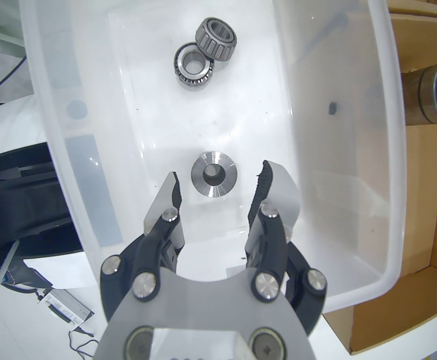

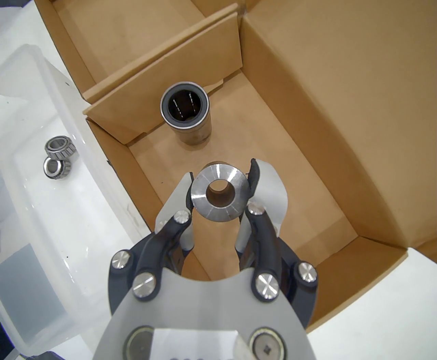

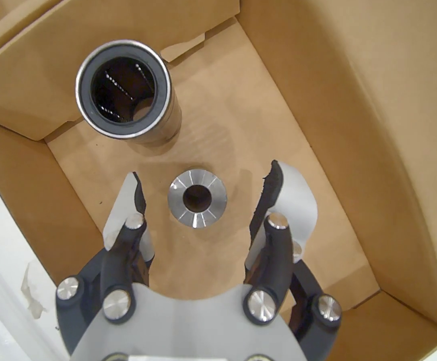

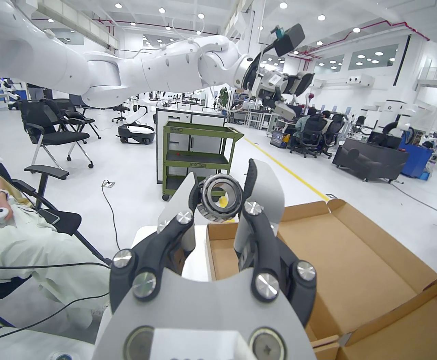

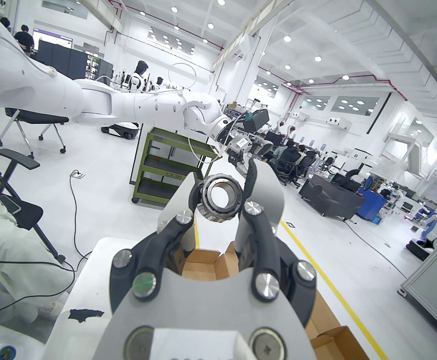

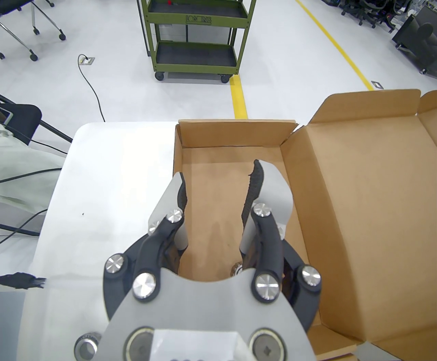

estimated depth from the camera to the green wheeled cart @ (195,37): 125.9 cm
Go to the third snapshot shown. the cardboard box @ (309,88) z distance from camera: 12.5 cm
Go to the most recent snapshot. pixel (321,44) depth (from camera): 171.2 cm
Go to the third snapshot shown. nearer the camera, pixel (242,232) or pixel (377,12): pixel (377,12)
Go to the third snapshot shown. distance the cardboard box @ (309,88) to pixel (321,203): 9.7 cm
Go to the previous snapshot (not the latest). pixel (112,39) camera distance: 547.4 cm
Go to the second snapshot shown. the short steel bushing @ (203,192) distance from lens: 10.8 cm
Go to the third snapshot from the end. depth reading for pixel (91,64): 34.8 cm
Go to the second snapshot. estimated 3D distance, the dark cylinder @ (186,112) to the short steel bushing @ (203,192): 12.3 cm
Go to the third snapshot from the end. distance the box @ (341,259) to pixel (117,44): 808.8 cm
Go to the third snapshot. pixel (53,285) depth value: 10.0 cm
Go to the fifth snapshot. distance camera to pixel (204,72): 617.8 cm
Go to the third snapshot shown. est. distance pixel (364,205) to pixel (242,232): 9.5 cm
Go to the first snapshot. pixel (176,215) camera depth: 8.7 cm
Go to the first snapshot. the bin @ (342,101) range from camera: 11.4 cm
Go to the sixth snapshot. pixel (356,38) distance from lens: 190.2 cm
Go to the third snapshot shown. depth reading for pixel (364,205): 14.7 cm
